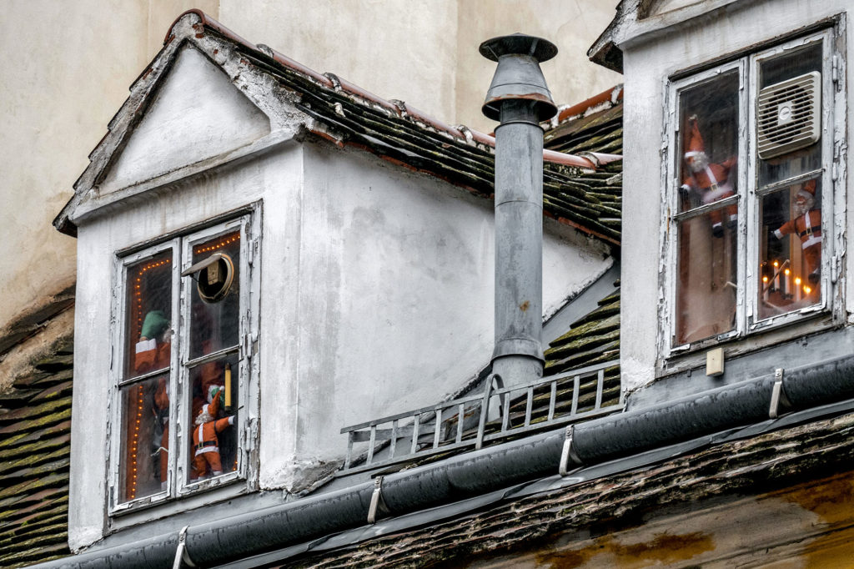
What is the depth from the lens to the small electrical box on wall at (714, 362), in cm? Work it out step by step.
Edge pixels: (715, 348), (714, 377)
Physical span across the line of sight: about 10.4 cm
Span in the image = sqrt((715 - 714)^2 + (377 - 348)^2) = 29 px
Focal length: about 4580 px
Distance from the camera = focal length * physical span / span in the image = 4580 * 10.4 / 29 = 1642.5 cm
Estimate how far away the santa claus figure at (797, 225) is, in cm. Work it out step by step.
Edge pixels: (811, 179), (811, 283)
Physical span across the line of sight: about 37.7 cm
Span in the image = 283 - 179 = 104 px
Distance from the camera = focal length * physical span / span in the image = 4580 * 37.7 / 104 = 1660.2 cm
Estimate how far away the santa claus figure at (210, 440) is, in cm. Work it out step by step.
Edge pixels: (221, 388), (201, 479)
Physical span across the line of sight: about 40.4 cm
Span in the image = sqrt((221 - 201)^2 + (479 - 388)^2) = 93 px
Distance from the camera = focal length * physical span / span in the image = 4580 * 40.4 / 93 = 1989.6 cm
